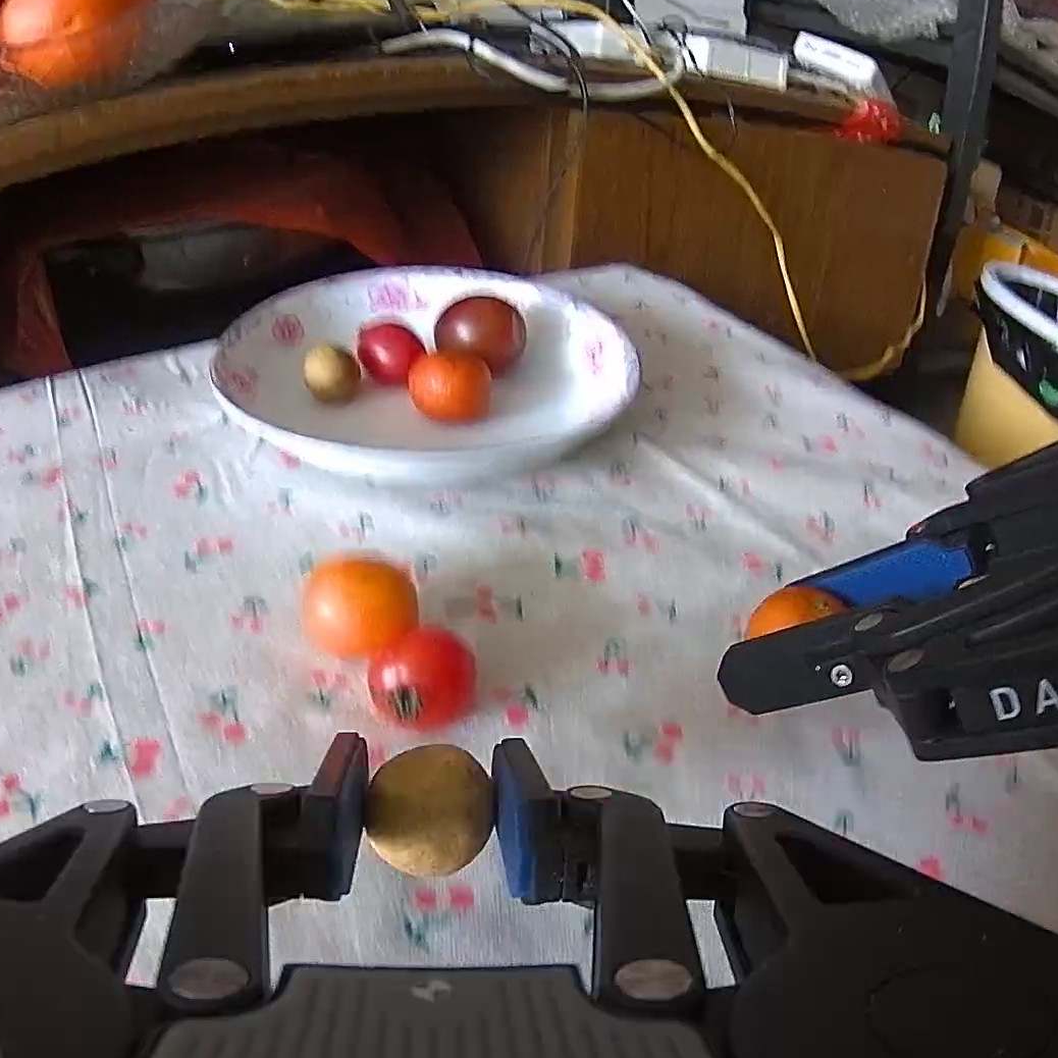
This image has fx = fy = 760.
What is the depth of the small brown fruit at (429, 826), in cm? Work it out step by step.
Real size: about 2.6 cm
Endpoints: (429, 744), (429, 878)
Size in pixels = 878 - 744 = 134 px
Depth = focal length * real size / size in pixels = 760 * 2.6 / 134 = 14.7 cm
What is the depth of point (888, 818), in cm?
18.1
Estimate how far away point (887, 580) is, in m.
0.175
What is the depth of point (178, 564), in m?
0.259
